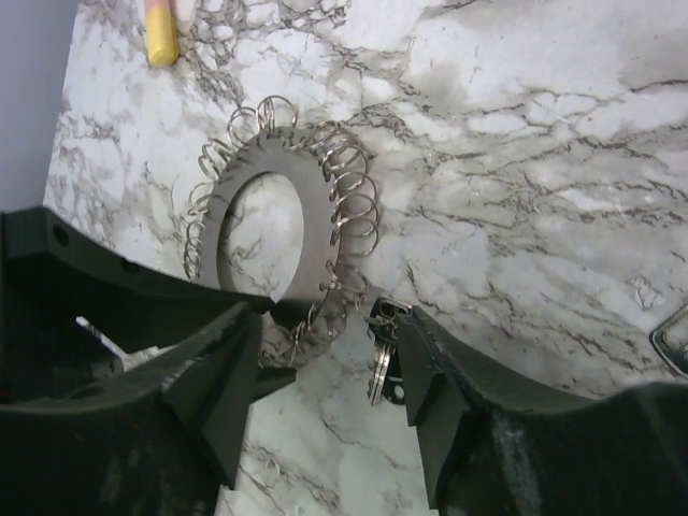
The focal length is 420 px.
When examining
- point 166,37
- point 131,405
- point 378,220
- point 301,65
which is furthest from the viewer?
point 166,37

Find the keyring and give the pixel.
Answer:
[312, 205]

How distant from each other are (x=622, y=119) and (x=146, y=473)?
17.2 centimetres

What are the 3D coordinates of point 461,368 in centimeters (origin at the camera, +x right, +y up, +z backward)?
(2.4, -2.2, -8.7)

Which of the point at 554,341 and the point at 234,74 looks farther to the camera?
the point at 234,74

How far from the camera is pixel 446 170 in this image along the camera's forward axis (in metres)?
0.187

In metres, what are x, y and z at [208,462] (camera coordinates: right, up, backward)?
(-0.032, -0.046, -0.095)

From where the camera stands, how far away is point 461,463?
77mm

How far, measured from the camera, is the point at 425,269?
0.192 meters

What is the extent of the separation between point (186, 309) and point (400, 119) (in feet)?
0.436

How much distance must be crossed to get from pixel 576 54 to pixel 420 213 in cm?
8.5

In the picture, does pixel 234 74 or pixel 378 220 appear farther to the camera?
pixel 234 74

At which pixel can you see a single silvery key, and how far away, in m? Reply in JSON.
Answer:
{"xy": [380, 361], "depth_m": 0.204}

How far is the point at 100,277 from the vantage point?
15.1cm

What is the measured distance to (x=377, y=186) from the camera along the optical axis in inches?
8.25

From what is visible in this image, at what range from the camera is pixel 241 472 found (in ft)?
0.886

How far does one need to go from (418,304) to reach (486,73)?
0.341 ft

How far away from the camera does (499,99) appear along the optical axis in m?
0.173

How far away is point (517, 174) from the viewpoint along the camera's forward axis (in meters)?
0.168
